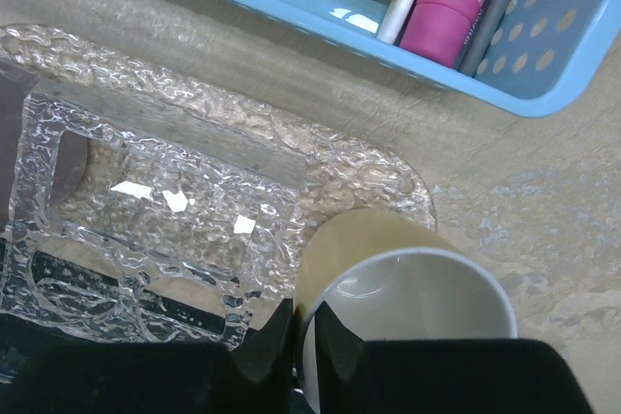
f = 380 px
(1) What's the remaining forward stroke to the light-blue basket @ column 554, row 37?
Solution: That'd be 61 mm.
(2) Which direction and how far sideways to align the fingertips with the tan mug @ column 404, row 290?
Solution: 47 mm to the right, more or less.
(3) What is the remaining forward travel for the fingers to reach the tan mug @ column 404, row 290?
Solution: About 20 mm along the axis.
(4) how much to nudge the hand left or right for the light-blue basket
Solution: Close to 95 mm to the right.
(5) Estimate the camera's range to the pink toothpaste.
Solution: About 173 mm.
